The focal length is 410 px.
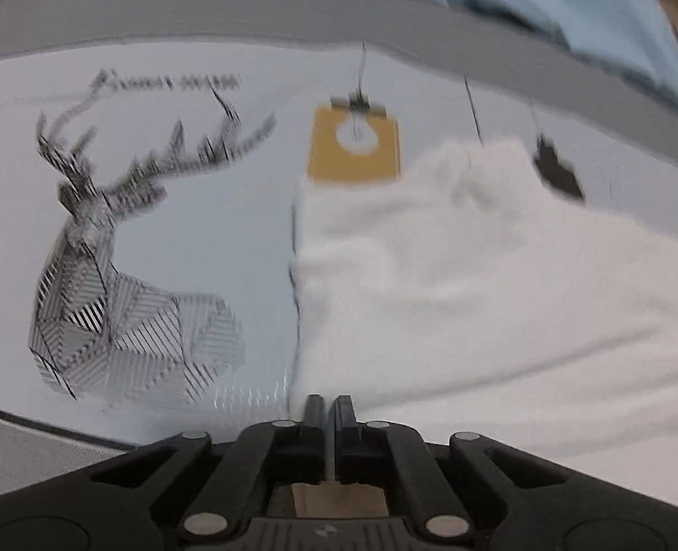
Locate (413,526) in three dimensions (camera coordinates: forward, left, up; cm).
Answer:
(5.9, -1.3, -4.2)

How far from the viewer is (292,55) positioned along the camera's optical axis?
1.014ft

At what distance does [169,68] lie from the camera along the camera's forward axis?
0.284 metres

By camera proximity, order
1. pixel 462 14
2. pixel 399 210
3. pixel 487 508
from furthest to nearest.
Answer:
pixel 462 14
pixel 399 210
pixel 487 508

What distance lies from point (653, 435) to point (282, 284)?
26.9 centimetres

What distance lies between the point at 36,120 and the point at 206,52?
0.493ft

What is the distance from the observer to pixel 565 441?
0.202 meters

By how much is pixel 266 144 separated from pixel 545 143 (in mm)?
237

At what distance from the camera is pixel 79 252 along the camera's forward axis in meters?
0.207

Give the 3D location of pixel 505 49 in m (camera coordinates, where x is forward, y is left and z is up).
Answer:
(0.386, -0.185, 0.255)

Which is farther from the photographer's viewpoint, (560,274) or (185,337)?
(560,274)

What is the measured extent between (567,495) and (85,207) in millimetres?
268

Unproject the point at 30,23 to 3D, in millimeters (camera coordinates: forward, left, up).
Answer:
(311, 351, 303)

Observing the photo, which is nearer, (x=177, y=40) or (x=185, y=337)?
(x=185, y=337)

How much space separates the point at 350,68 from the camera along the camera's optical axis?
1.022ft

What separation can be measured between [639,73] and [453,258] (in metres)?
0.504

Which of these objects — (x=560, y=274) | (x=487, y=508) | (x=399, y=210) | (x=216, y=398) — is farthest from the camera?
(x=560, y=274)

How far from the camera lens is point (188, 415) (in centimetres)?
18.1

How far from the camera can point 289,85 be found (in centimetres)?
29.0

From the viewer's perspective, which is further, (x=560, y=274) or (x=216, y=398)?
(x=560, y=274)

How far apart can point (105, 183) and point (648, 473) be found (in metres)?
0.396

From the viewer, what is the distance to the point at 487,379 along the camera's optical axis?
0.210 metres

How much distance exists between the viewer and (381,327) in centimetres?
20.7
